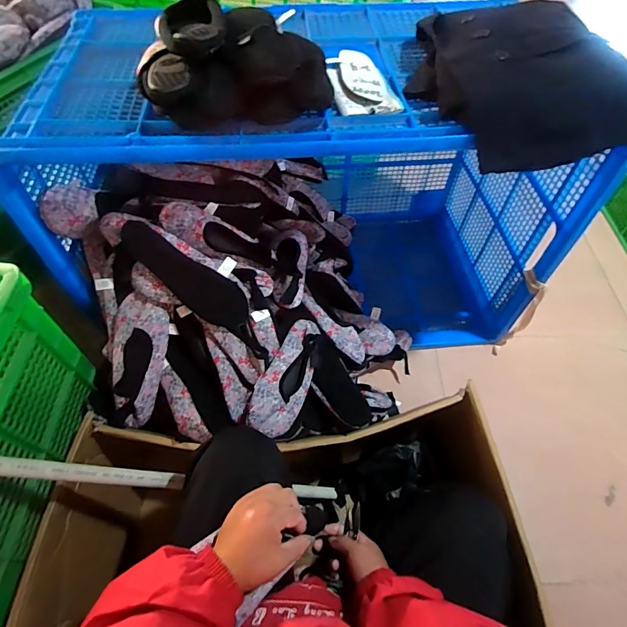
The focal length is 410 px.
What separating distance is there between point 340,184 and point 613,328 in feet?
3.180

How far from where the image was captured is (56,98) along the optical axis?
0.665 metres

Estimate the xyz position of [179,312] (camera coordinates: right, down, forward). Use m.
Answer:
(-0.259, -0.003, 0.783)

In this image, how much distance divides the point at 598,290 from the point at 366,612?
1.302 m

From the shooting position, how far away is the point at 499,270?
1122 mm

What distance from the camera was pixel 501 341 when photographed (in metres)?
1.134

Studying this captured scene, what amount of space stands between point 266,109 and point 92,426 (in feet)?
2.002

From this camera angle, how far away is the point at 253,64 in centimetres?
56.5

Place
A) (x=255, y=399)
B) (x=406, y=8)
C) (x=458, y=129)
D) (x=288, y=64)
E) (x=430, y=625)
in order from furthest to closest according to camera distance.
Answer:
(x=406, y=8), (x=255, y=399), (x=458, y=129), (x=288, y=64), (x=430, y=625)

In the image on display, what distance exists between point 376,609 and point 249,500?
0.191 meters

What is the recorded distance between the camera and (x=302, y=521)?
0.488 m

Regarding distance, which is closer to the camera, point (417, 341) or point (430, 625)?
point (430, 625)

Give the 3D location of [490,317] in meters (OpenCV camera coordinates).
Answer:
(0.511, 0.010, 1.174)

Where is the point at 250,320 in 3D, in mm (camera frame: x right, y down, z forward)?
(-124, 14, 795)

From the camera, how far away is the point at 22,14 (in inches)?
40.62

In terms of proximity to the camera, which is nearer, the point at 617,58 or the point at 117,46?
the point at 617,58

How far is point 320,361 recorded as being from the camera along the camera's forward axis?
81.5 centimetres

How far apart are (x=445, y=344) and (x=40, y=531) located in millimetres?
940

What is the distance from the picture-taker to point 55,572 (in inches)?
26.05

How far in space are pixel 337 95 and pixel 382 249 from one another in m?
0.734

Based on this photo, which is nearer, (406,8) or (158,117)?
(158,117)

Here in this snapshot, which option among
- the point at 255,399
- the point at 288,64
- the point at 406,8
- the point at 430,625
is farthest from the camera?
the point at 406,8

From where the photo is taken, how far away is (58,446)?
721mm
